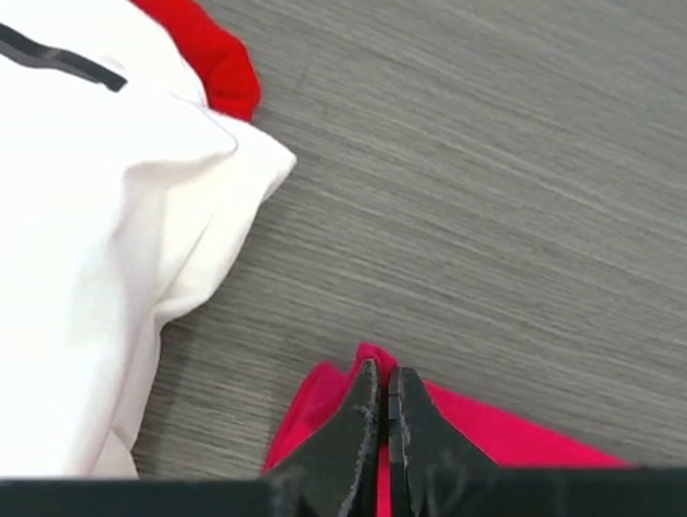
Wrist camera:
distance from the surface at (255, 225) to the surface at (408, 356) is roughly 3.0 in
Between the surface at (24, 30) and the surface at (627, 141), the nearer to the camera turns out to be the surface at (24, 30).
The z-distance from the camera to the surface at (408, 356) is 9.3 in.
Measured in 3D, the distance from the surface at (627, 141) to the surface at (24, 30) is 9.6 in.
Taking depth into account, the surface at (370, 410) and the surface at (485, 217) are 6.4 in apart.
